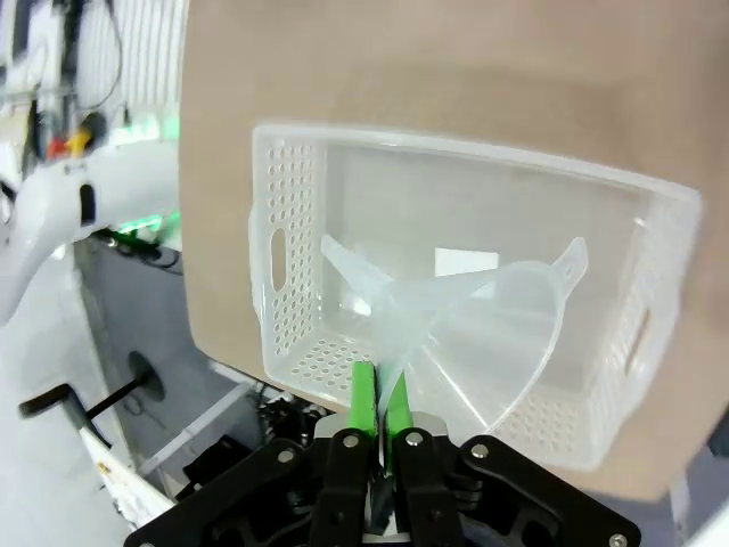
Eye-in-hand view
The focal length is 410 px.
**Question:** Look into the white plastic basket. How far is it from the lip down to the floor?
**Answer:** 2.9 inches.

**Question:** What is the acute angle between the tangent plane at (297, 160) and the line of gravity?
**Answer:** 3 degrees.

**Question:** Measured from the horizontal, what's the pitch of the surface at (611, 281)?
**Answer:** 1 degree.

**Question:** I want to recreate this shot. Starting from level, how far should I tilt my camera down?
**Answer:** 57 degrees.

